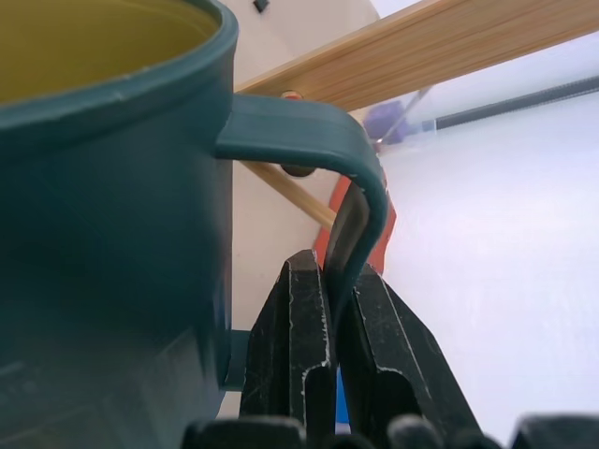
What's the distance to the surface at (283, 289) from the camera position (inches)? 2.9 inches
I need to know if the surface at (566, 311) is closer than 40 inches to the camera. Yes
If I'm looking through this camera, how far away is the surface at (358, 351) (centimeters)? 6.3 centimeters
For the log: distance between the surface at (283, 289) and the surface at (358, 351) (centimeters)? 1.9 centimeters
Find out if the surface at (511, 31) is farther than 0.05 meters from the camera Yes
